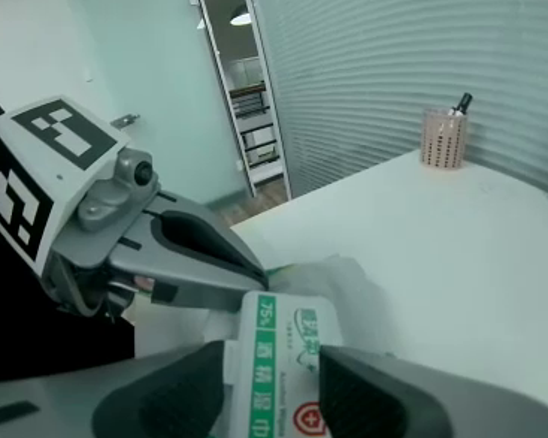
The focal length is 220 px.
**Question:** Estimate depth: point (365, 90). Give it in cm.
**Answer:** 54.5

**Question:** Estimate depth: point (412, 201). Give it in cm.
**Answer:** 28.5

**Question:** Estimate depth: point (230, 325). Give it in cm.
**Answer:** 13.8

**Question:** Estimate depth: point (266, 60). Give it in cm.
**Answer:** 89.0

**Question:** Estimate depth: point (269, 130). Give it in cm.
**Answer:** 254.9

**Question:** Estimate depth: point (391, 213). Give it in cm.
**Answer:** 27.2

